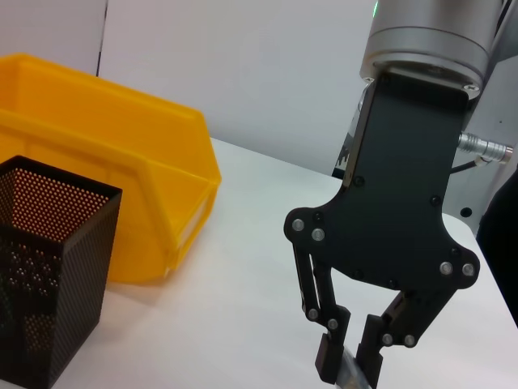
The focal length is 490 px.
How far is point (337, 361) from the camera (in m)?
0.230
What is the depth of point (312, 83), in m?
0.757
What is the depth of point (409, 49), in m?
0.193
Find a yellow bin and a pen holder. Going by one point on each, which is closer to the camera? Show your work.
Yellow bin: pixel (116, 135), depth ≈ 47.8 cm
Pen holder: pixel (58, 214), depth ≈ 32.7 cm
Comparison: 32.7 < 47.8
Closer to the camera: pen holder
